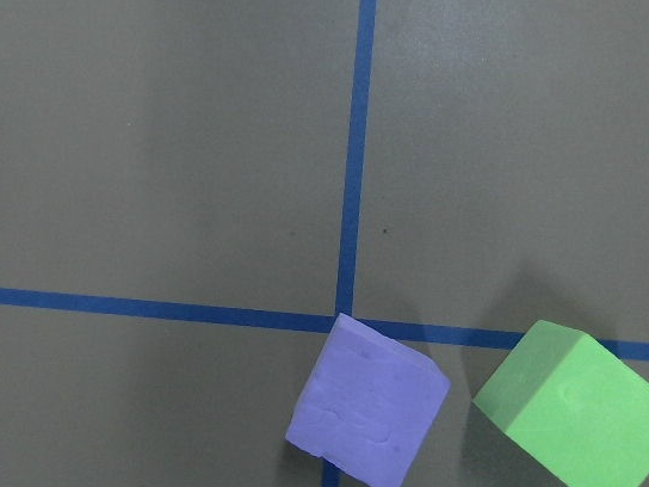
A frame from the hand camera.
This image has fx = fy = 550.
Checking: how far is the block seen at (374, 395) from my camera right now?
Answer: It's roughly 26.2 cm from the lens.
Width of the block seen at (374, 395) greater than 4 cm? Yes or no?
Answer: Yes.
